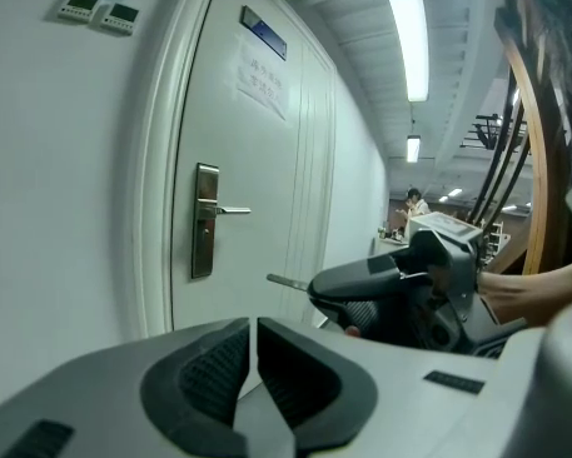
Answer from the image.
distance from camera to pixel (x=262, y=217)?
It's 70.8 cm away.
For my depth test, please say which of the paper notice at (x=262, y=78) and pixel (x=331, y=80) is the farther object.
Farther: pixel (x=331, y=80)
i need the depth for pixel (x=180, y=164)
I'd say 41.6 cm.
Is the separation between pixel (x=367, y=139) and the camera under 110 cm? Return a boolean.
false
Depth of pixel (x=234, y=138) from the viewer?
54.3 cm, roughly.
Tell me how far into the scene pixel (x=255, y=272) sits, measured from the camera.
Roughly 72.3 cm.
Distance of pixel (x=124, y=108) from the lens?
I'd say 27.4 cm.
